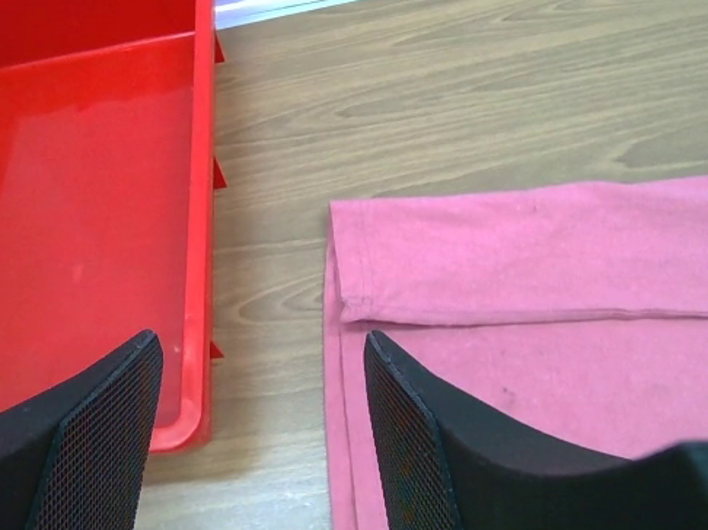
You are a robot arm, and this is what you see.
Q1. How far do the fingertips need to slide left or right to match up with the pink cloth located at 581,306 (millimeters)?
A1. 202 mm right.

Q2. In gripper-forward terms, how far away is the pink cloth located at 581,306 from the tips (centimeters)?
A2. 14.0 cm.

